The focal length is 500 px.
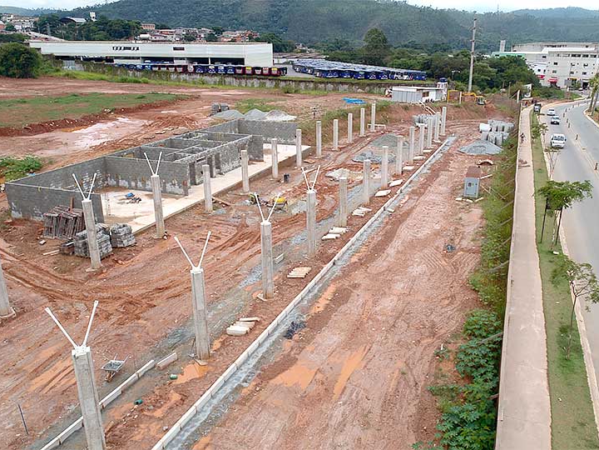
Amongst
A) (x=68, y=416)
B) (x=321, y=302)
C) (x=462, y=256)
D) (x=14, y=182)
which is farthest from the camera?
(x=14, y=182)

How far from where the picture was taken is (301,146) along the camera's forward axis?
37518 millimetres

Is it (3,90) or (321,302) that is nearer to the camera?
(321,302)

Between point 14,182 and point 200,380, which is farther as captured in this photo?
point 14,182

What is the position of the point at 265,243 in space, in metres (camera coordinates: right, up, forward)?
(-1.07, -0.60, 16.27)

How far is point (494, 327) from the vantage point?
48.0 feet

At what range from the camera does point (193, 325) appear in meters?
15.8

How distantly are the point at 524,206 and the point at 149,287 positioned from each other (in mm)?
18951

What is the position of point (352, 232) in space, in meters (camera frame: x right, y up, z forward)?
(2.44, -0.36, 23.01)

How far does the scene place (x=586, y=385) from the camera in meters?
11.7

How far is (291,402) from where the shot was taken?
12.2 metres

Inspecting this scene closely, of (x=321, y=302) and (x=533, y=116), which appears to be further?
(x=533, y=116)

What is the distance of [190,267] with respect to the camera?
1960cm

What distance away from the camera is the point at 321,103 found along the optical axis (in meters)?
58.3

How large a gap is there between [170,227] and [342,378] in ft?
43.6

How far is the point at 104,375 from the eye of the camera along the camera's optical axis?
44.6 ft

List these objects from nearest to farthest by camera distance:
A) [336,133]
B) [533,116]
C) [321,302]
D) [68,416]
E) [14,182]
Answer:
[68,416], [321,302], [14,182], [336,133], [533,116]

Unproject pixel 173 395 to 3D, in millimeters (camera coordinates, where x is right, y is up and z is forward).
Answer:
(-3089, -4187, 12587)

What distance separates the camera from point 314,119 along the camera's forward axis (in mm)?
48116

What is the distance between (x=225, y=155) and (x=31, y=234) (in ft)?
42.0

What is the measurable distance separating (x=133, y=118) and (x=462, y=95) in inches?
1804

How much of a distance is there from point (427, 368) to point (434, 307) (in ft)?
11.5

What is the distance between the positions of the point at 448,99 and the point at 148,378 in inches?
2462
